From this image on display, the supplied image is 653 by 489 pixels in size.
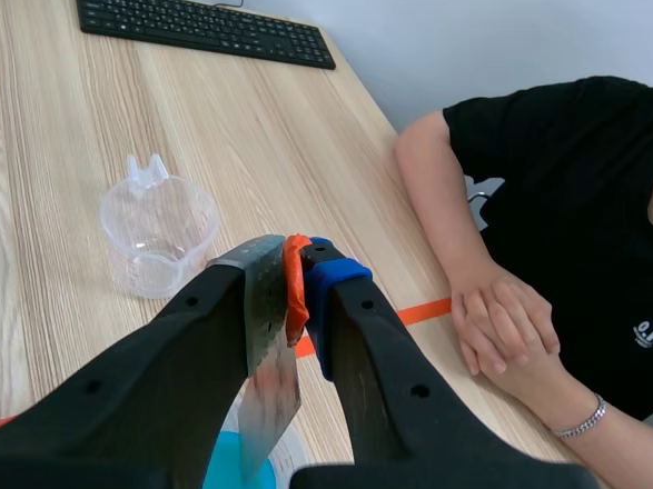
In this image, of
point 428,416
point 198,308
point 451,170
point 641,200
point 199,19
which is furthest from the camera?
point 199,19

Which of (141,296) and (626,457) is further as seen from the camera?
(626,457)

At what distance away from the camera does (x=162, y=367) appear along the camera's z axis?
7.2cm

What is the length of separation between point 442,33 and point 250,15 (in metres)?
0.357

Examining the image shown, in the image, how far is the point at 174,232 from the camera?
1.504 ft

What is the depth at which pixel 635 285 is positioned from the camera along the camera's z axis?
1.740 feet

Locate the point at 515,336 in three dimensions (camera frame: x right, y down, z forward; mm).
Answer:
(196, 95, 447)

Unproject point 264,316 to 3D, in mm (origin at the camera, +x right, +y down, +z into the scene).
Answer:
(-16, 19, 115)

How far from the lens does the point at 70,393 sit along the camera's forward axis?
0.206ft

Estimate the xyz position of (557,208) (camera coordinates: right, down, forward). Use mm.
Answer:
(312, -49, 578)

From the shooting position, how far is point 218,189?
20.65 inches

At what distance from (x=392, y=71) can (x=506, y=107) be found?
1.150ft

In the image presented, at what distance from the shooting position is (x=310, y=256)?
0.114 m

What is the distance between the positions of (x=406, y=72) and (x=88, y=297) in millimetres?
739

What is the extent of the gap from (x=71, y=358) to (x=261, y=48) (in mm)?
580

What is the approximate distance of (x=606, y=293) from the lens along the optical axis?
21.92 inches

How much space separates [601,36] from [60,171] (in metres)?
0.830

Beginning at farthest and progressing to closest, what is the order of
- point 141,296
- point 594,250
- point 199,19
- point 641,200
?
point 199,19 > point 594,250 > point 641,200 > point 141,296

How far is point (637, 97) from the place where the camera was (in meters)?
0.529

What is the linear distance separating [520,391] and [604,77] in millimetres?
427

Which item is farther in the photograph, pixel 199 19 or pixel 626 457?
pixel 199 19

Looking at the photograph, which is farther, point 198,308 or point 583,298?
point 583,298

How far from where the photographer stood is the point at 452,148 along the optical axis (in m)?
0.644
